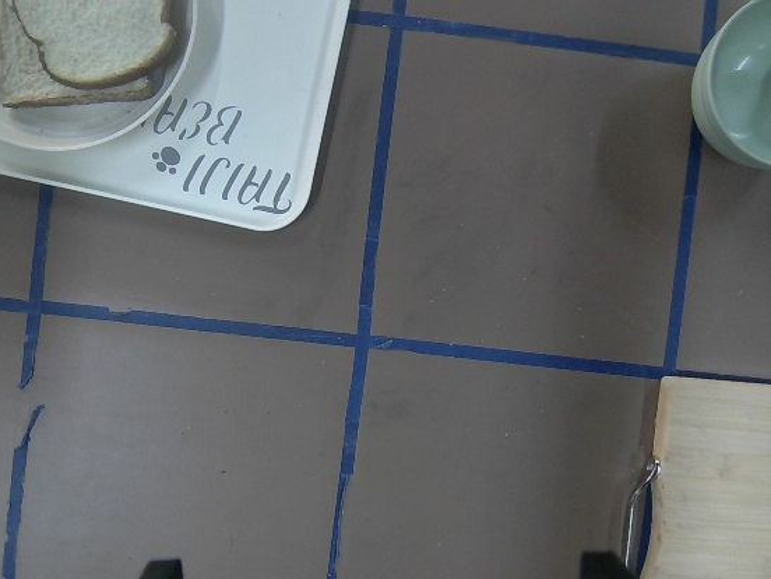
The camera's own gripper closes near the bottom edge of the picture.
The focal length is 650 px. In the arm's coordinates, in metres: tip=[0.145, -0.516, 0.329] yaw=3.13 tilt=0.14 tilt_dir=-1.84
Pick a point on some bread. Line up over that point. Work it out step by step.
Bread: pixel (95, 42)
Where the gripper would land: (332, 423)
Offset right in the image ~ -0.156 m
Offset up in the image ~ 0.265 m
Image right, in the arm's axes = (cos(yaw), sin(yaw)) = (cos(3.13), sin(3.13)) = (-1.000, 0.012)
Image up, in the arm's axes = (-sin(yaw), cos(yaw)) = (-0.012, -1.000)
Move = offset right * image right + offset up * image up = -0.156 * (-1.000, 0.012) + 0.265 * (-0.012, -1.000) = (0.153, -0.267) m
New position = tip + move = (0.145, -0.516) + (0.153, -0.267) = (0.298, -0.783) m
Distance to move = sqrt(0.153**2 + (-0.267)**2) = 0.308 m
Already lined up (within 0.02 m)? 0.308 >= 0.02, so no
